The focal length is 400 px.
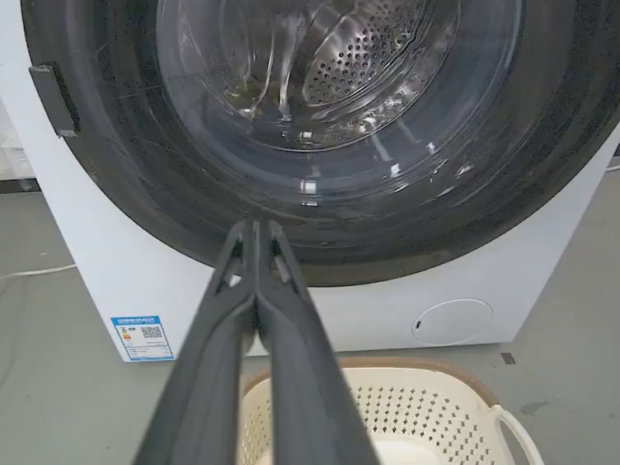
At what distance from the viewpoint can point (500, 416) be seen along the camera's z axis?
0.43 meters

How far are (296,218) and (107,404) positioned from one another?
42.8 centimetres

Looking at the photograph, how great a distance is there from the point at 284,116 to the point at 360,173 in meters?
0.10

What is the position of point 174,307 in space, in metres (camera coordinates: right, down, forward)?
(-0.183, 0.101, 0.529)

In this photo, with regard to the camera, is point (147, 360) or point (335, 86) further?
point (147, 360)

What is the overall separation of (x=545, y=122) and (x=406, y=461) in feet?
1.42

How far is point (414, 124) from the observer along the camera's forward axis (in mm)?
443

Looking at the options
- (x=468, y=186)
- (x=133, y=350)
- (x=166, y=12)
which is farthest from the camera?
(x=133, y=350)

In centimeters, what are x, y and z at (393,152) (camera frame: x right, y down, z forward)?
(9.1, -8.7, 44.9)

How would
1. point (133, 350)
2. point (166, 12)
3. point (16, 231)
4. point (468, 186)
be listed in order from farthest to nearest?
point (16, 231), point (133, 350), point (468, 186), point (166, 12)

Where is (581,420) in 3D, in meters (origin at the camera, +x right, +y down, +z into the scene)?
(0.384, 0.266, 0.588)

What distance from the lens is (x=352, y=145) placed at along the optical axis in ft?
1.48

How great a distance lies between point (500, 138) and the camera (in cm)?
38.3

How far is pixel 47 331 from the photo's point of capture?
66.9 centimetres

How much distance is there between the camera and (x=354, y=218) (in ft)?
1.39

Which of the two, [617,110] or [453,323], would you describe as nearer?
[617,110]

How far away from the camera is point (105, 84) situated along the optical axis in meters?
0.33

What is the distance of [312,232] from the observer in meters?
0.43

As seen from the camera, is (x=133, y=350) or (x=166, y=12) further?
(x=133, y=350)

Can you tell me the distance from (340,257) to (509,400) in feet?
1.25

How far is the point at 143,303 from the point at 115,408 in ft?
0.62

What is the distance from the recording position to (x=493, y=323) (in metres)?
0.61

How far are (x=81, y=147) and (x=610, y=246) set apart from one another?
0.96 metres
